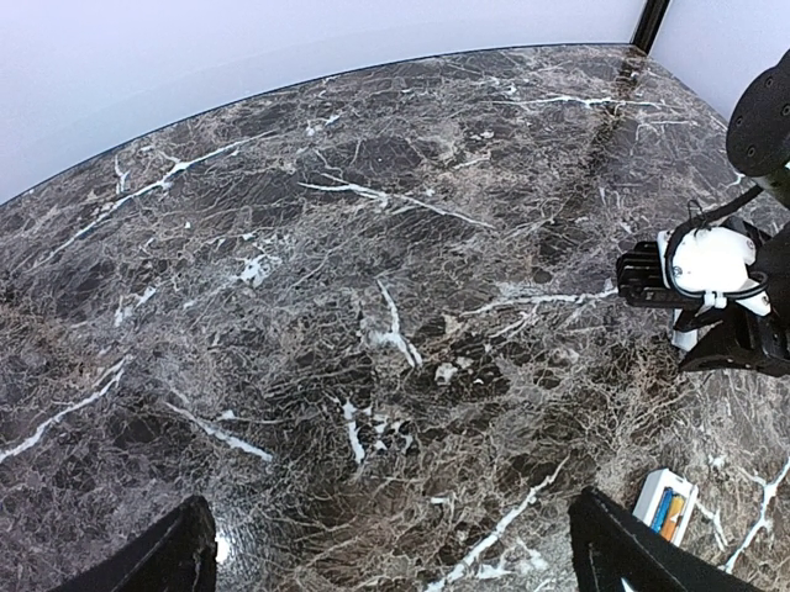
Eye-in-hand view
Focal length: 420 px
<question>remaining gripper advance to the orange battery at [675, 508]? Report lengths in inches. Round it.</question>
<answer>Estimated 3 in.</answer>
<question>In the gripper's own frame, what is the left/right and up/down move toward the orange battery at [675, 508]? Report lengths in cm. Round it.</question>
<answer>You'd move 18 cm to the right and 12 cm down.</answer>
